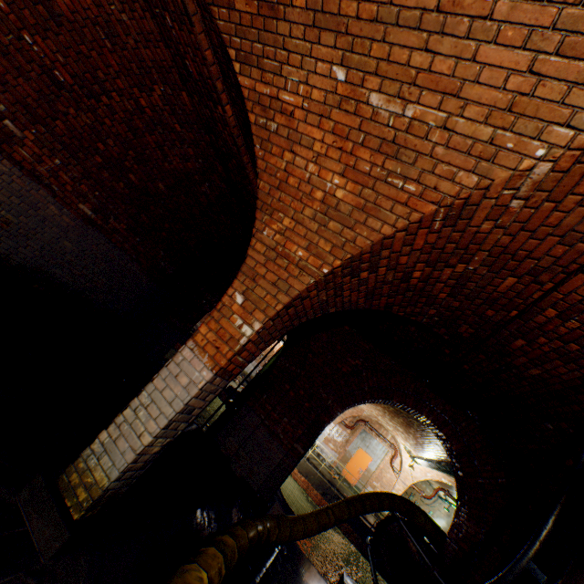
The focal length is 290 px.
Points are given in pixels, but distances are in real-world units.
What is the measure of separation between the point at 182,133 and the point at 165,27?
1.79m

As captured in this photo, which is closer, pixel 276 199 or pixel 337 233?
pixel 337 233

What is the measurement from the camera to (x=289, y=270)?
291cm

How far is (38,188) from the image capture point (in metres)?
5.05

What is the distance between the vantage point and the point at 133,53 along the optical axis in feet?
13.5

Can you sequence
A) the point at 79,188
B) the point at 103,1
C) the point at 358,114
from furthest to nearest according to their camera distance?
the point at 79,188 → the point at 103,1 → the point at 358,114

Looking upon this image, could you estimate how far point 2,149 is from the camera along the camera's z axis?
446 centimetres

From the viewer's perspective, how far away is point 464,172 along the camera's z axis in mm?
2027

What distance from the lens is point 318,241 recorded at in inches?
110

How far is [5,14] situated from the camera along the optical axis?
12.0 feet

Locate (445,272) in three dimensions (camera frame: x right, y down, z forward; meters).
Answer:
(1.57, -0.20, 2.98)

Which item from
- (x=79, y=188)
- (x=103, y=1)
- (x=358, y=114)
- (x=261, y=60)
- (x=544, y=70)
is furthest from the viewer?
(x=79, y=188)

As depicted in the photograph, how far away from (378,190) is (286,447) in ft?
20.1

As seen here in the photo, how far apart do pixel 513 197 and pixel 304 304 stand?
193cm

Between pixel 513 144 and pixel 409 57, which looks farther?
pixel 409 57

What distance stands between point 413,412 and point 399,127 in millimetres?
6626

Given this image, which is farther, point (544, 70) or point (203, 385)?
point (203, 385)

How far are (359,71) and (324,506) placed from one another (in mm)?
7860

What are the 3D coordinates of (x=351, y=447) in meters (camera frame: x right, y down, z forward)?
(3.98, 10.36, 19.45)

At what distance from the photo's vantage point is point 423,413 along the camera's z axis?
659 cm

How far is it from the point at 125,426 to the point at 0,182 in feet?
15.6

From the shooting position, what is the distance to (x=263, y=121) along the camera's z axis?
2.96 m

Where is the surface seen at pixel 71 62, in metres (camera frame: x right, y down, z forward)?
(-3.17, -3.31, 4.21)
